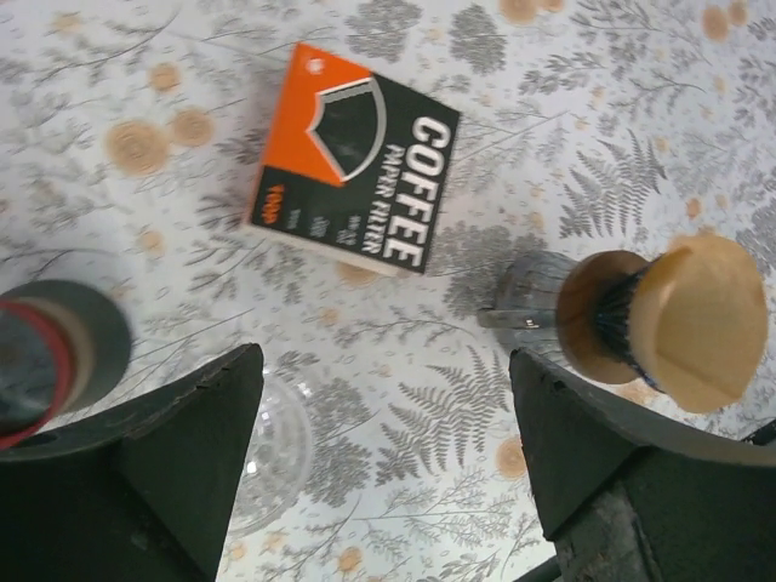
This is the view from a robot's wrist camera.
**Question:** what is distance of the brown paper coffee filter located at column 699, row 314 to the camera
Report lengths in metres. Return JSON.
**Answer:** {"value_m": 0.307}

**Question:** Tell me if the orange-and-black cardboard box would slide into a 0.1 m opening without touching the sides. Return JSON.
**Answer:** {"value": false}

